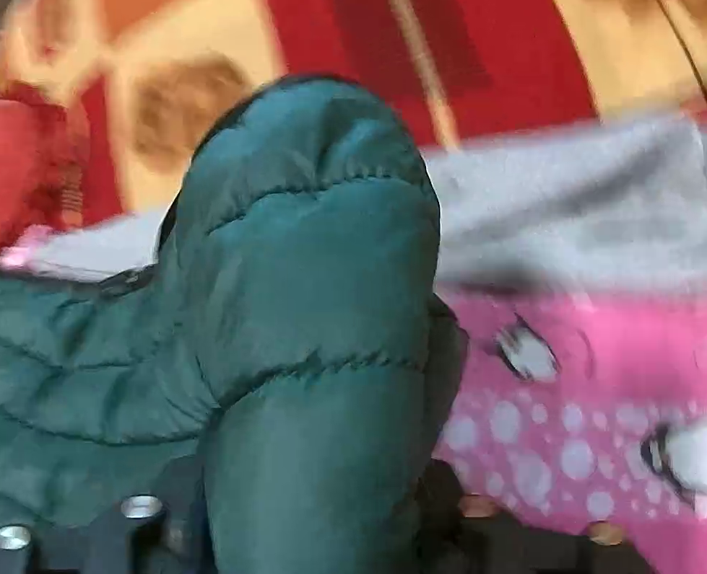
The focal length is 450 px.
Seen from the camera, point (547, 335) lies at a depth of 242 mm.
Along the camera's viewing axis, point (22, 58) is 542 mm out.
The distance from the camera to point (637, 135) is 250 mm.
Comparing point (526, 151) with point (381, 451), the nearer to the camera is point (381, 451).
